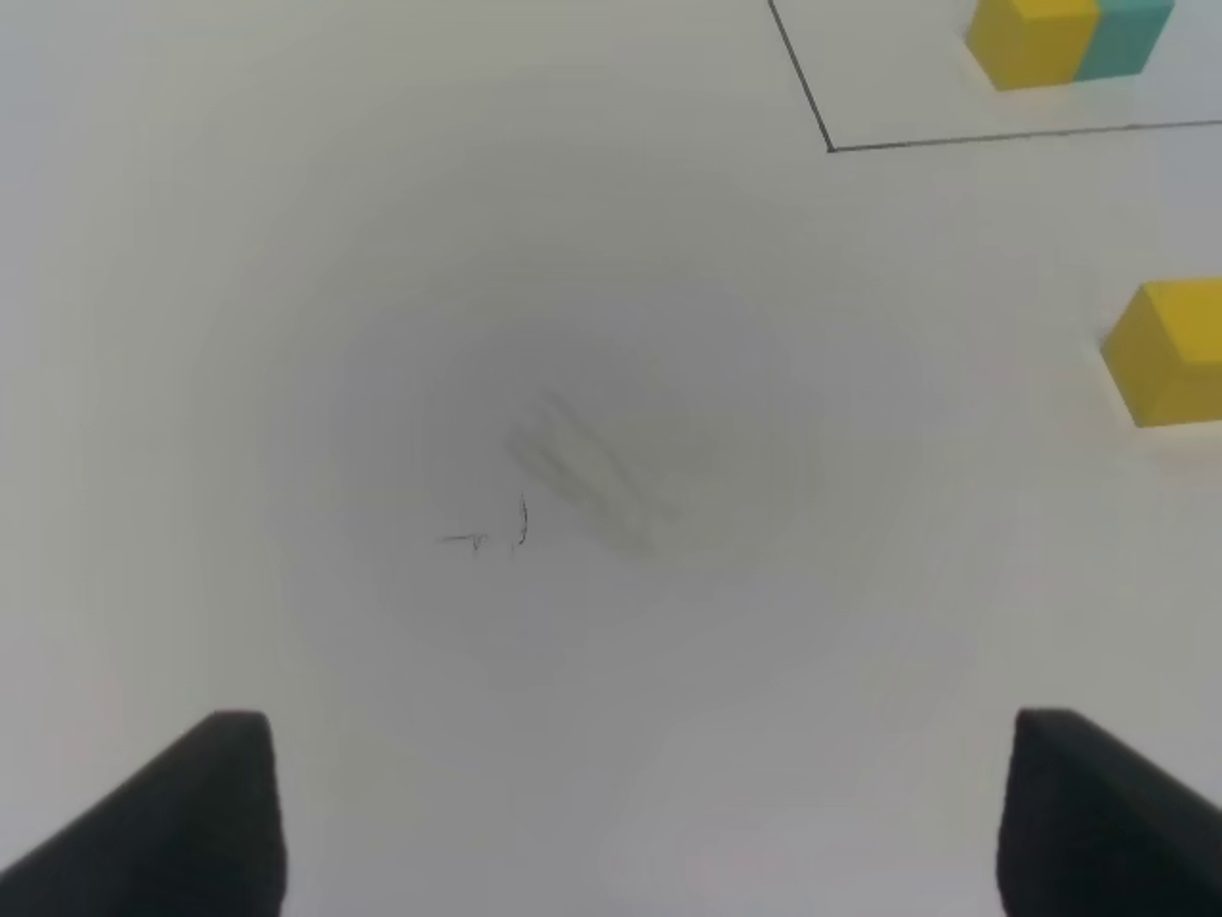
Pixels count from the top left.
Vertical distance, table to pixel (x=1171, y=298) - 39 mm
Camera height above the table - 338 mm
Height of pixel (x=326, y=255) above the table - 0 mm
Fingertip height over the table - 220 mm
